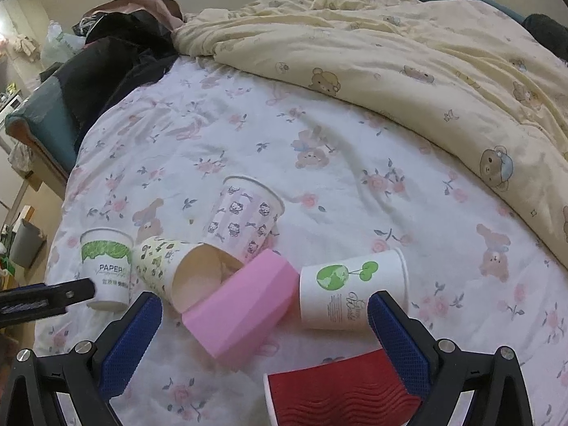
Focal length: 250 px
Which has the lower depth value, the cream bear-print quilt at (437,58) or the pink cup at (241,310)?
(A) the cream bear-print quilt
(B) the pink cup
B
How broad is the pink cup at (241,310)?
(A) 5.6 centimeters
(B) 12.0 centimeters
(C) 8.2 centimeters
A
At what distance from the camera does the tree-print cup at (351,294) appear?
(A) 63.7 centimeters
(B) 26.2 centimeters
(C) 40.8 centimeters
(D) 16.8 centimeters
D
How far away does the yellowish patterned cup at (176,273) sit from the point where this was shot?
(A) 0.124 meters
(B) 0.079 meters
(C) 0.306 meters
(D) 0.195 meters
D
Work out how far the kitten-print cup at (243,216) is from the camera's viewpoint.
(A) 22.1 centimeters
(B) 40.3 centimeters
A
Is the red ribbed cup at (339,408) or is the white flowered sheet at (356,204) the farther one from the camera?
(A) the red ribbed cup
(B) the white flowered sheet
B
